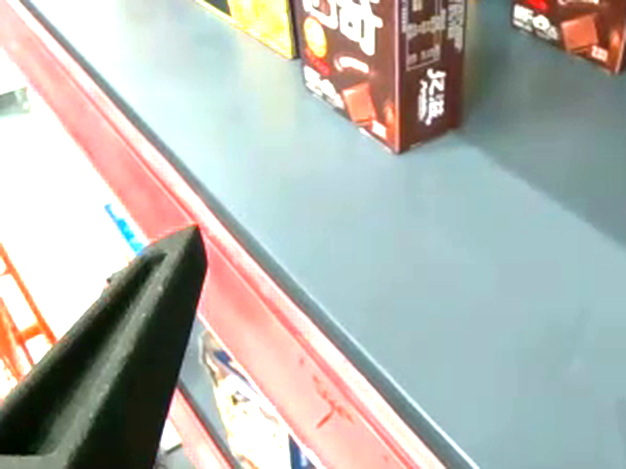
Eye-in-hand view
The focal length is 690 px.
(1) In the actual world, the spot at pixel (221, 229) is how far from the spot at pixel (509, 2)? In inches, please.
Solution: 11.8
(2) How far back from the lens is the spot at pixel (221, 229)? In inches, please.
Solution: 13.2
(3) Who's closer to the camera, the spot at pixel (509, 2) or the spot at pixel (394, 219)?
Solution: spot at pixel (394, 219)
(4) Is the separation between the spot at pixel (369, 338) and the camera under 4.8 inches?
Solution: nope
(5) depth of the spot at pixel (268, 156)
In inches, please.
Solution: 14.7
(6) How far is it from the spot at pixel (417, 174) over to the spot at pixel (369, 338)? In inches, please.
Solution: 4.2
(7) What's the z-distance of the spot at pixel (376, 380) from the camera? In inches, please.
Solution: 10.5
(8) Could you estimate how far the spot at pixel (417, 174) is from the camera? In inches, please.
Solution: 13.8
